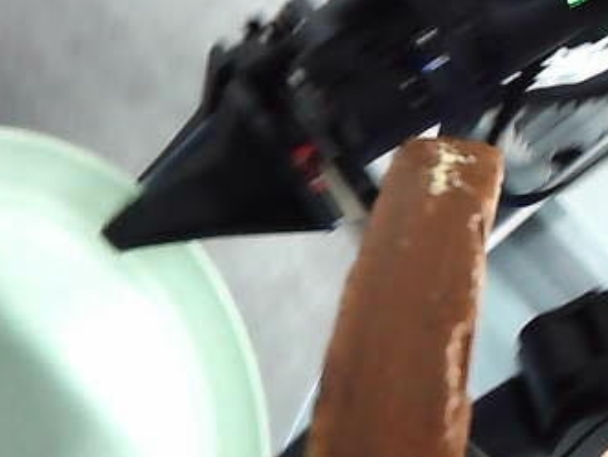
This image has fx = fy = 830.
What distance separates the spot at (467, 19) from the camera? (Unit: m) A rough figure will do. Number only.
0.26
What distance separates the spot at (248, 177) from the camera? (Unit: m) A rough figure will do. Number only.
0.28
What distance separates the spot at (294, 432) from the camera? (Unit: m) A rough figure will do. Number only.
0.47
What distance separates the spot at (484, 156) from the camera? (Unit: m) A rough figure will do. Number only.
0.11
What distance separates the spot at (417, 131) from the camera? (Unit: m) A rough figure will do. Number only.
0.28
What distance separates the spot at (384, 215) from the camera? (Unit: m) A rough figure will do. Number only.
0.10
